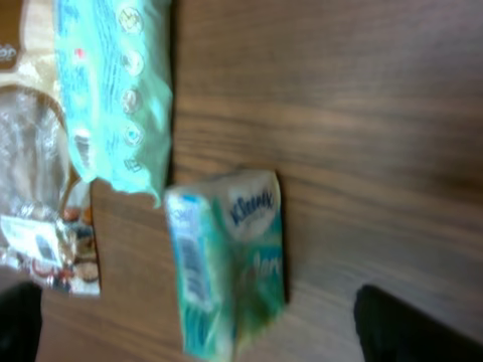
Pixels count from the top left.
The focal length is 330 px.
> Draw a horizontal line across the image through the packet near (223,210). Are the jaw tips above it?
no
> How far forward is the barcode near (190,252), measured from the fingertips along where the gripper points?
roughly 3.2 cm
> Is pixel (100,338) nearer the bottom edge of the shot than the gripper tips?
yes
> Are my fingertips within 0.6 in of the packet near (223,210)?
no
